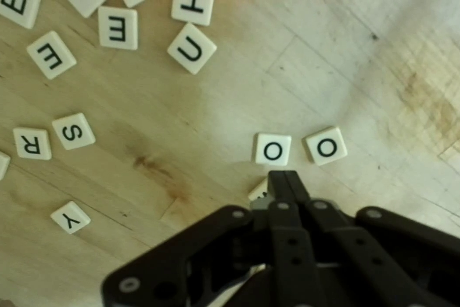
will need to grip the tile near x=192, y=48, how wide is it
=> I'd say 0.019 m.
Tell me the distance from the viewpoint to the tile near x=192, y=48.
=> Somewhere near 0.162 m.
